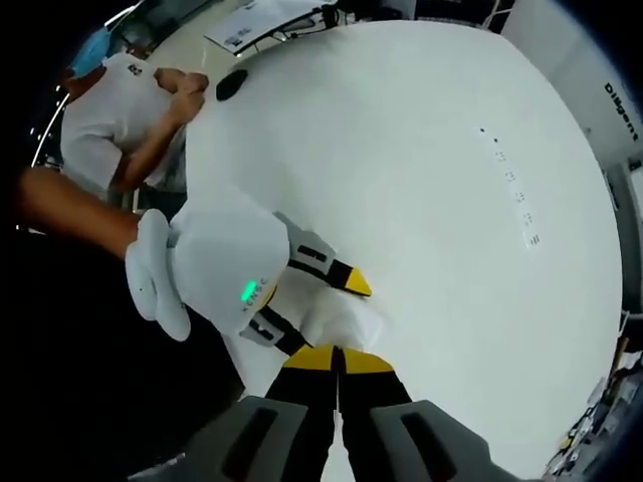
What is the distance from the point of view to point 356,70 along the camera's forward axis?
0.335 meters

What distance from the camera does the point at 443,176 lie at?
30.2 centimetres

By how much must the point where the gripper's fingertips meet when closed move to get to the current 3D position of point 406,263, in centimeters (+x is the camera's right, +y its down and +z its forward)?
(10.3, -3.3, 17.3)

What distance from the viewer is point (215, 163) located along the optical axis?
35.4 cm

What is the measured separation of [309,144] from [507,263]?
1.337 ft

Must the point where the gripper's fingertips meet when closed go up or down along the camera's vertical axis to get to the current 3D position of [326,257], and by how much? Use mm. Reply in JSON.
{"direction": "up", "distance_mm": 47}

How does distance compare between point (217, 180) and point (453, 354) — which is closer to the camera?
point (453, 354)

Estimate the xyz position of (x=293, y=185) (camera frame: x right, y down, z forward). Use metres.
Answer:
(-0.057, -0.102, 0.329)

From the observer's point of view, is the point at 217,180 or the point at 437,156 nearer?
the point at 437,156

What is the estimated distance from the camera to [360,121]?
32.5 cm

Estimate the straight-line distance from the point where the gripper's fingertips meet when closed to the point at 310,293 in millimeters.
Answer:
189

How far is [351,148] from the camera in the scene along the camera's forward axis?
1.059ft

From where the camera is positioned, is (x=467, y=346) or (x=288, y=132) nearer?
(x=467, y=346)

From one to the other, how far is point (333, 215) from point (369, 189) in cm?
6.9

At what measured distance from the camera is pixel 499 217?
0.931 ft

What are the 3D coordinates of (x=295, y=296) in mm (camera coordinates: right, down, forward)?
(-51, 73, 316)

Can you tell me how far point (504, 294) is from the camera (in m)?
0.273

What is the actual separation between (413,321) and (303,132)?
1.198 ft

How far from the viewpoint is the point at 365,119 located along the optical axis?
1.063 feet

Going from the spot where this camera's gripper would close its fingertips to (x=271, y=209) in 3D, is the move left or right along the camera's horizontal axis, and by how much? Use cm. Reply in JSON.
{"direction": "left", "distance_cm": 10.4}

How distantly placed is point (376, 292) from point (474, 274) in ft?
0.554

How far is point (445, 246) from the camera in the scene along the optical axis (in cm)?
29.4

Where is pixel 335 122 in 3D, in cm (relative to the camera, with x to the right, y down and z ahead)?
(1.0, -22.5, 33.0)

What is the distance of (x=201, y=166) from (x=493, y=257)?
0.579 m

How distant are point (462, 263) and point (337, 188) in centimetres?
23.3
